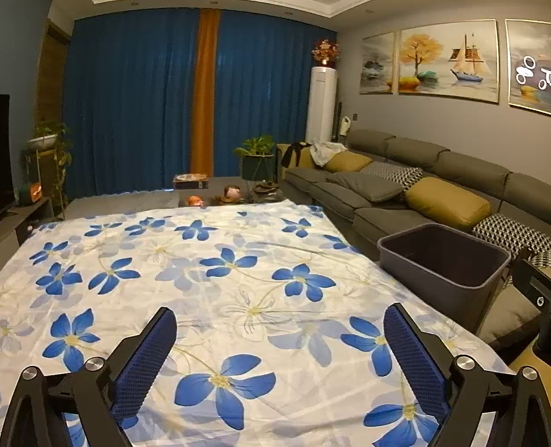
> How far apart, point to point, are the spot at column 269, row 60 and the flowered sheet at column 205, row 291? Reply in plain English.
Approximately 3.53 metres.
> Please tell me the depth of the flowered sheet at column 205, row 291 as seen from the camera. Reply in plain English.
Estimated at 0.38 metres.
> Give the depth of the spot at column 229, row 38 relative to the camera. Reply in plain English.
Its depth is about 2.79 metres.
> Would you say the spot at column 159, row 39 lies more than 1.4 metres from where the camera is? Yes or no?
Yes.
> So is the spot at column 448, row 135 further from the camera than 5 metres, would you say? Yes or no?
No.
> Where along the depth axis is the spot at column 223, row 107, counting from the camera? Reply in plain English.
Close to 3.11 metres.
